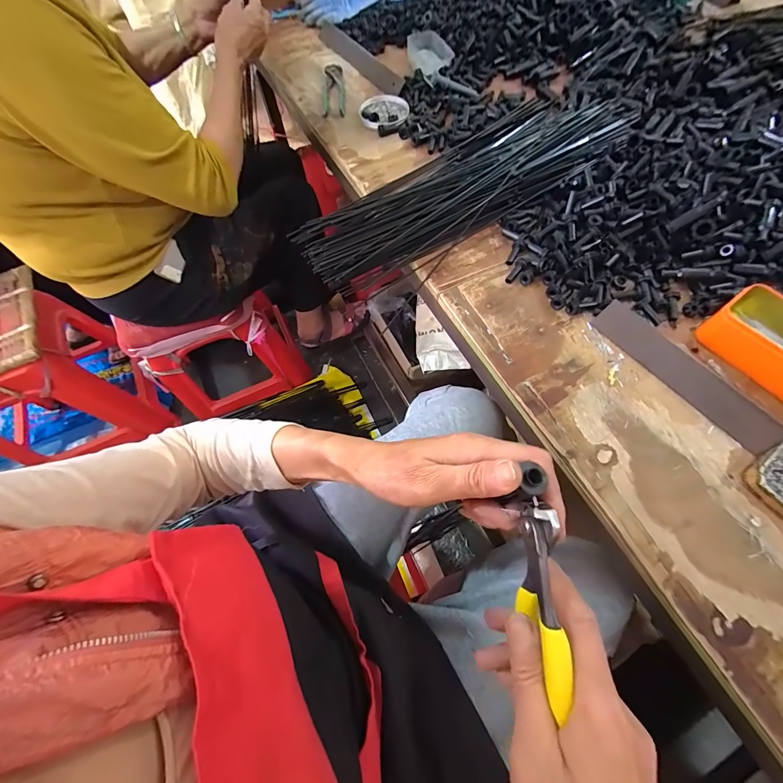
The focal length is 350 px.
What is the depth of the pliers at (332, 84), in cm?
69.8
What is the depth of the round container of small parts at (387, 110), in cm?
64.7
